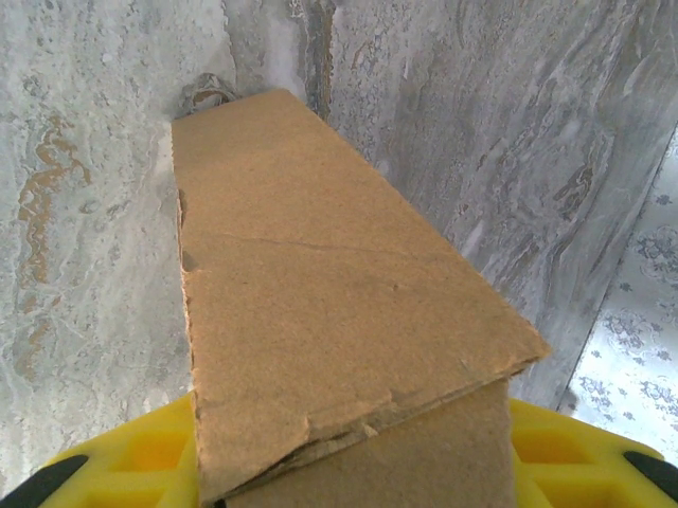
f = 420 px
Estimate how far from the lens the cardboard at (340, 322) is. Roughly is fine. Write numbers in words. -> three inches
